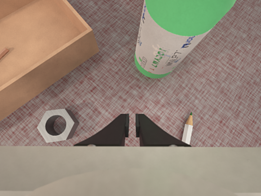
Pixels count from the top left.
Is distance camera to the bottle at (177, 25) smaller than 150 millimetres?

Yes.

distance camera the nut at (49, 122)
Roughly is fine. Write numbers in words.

One hundred forty-four millimetres.

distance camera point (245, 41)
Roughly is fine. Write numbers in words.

One hundred eighty-nine millimetres.

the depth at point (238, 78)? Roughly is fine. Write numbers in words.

One hundred seventy-eight millimetres.

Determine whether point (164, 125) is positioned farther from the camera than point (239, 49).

No.

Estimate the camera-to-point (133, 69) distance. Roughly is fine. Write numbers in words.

One hundred seventy-one millimetres.

